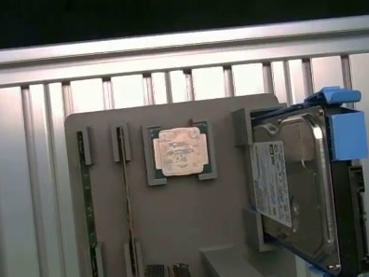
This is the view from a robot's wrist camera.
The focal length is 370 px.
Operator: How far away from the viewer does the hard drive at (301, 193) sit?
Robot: 0.246 m.
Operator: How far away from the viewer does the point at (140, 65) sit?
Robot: 0.360 m.
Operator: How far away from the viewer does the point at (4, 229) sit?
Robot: 0.334 m.
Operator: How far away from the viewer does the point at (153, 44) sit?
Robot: 0.362 m.
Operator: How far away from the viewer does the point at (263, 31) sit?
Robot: 0.378 m.
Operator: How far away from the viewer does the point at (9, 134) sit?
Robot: 0.339 m.
